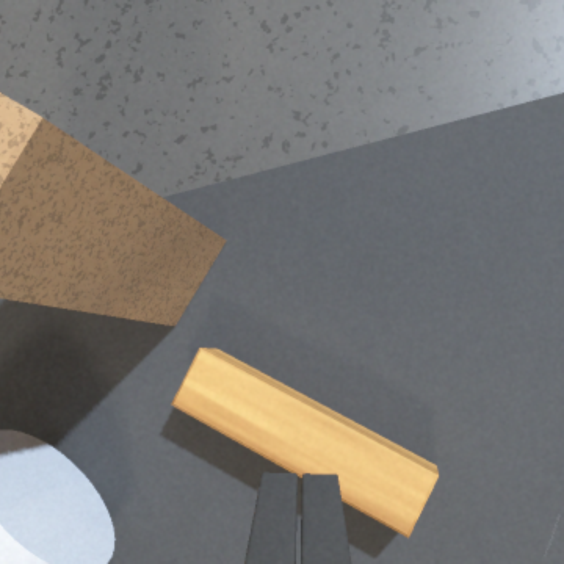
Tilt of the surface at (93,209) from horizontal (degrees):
90 deg
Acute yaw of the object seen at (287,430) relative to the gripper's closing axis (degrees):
26 deg
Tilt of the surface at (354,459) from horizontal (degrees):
0 deg
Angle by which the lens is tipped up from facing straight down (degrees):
13 deg
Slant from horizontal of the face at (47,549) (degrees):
90 deg
